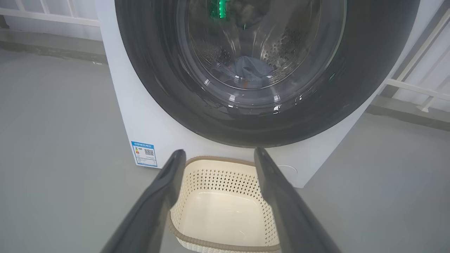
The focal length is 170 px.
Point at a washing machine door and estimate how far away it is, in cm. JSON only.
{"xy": [158, 88], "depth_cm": 34.5}
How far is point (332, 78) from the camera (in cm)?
32.5
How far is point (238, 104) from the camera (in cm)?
39.0
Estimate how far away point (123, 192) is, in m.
0.498
